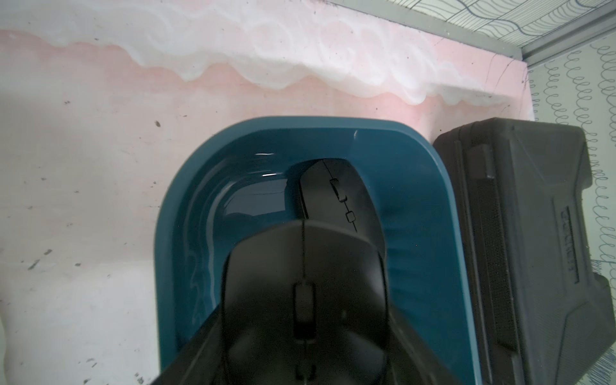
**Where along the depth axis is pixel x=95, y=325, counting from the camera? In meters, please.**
Its depth is about 0.114 meters.

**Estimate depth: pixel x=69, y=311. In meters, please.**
The depth is 0.111 meters.

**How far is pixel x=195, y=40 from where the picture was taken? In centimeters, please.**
I'd estimate 14.6 centimeters.

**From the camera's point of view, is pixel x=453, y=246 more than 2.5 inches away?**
yep

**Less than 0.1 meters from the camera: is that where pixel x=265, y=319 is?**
yep

